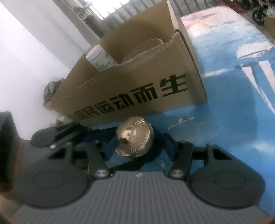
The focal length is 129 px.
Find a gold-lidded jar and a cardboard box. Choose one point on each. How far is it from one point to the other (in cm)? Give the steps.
Gold-lidded jar: at (136, 137), depth ≈ 13.0 cm
Cardboard box: at (137, 83), depth ≈ 15.4 cm
Offset across the image ≈ 6.1 cm
Depth offset = 15.4 - 13.0 = 2.4 cm
Total distance = sqrt(offset across the image^2 + depth offset^2) = sqrt(6.1^2 + 2.4^2) = 6.6 cm
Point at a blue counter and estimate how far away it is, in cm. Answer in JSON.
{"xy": [232, 120], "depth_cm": 13.6}
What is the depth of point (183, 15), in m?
1.61
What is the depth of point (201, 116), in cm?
16.7
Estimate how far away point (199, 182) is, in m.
0.05
